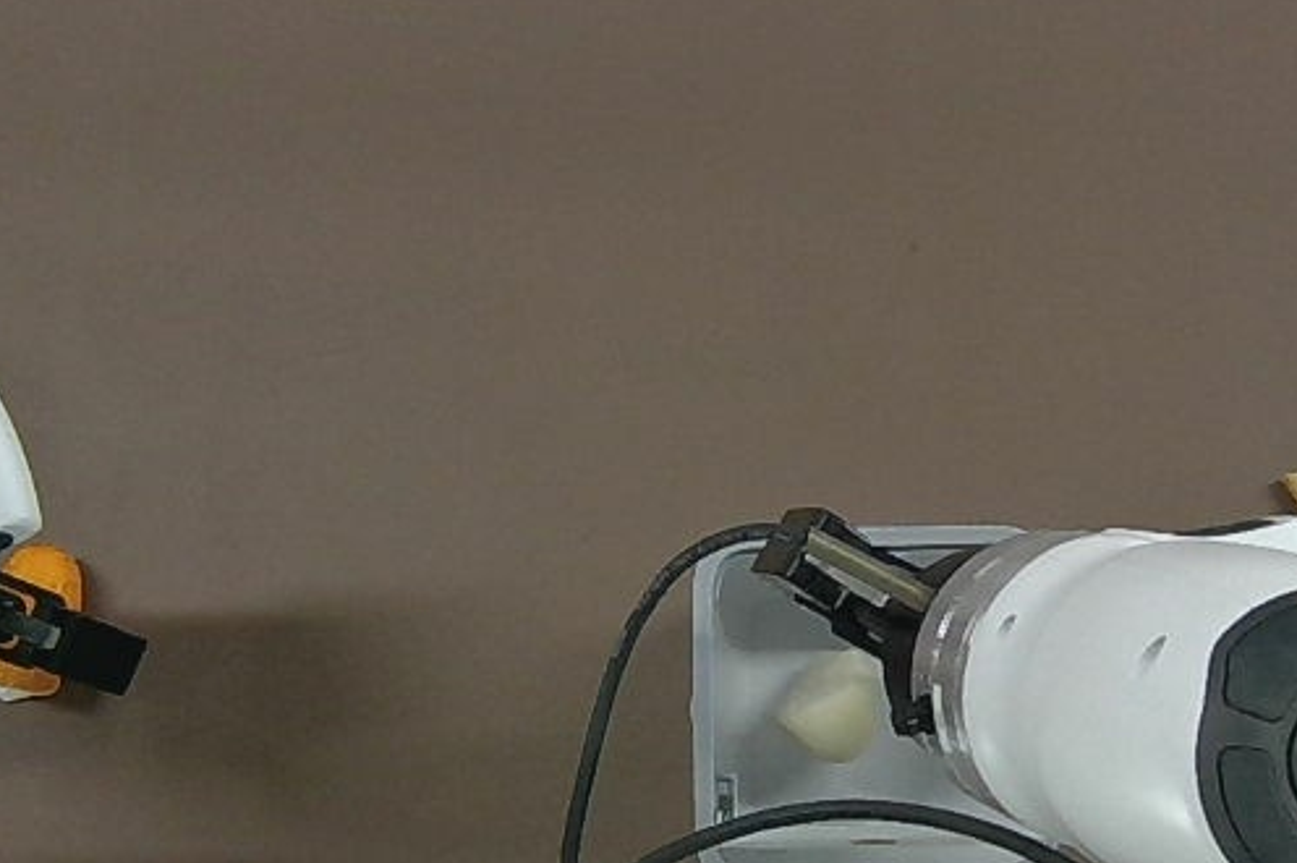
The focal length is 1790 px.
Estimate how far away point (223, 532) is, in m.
0.864
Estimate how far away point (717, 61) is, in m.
0.888
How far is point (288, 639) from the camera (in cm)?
85.6
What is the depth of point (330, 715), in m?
0.852
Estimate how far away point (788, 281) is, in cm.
88.0
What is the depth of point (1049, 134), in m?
0.884
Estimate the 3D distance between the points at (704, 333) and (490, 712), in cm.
21.1
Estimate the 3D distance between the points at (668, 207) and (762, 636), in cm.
21.9
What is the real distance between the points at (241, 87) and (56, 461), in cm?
20.5
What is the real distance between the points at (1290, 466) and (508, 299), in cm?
39.0
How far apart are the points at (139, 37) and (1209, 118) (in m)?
0.531
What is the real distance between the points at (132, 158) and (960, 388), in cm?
42.5
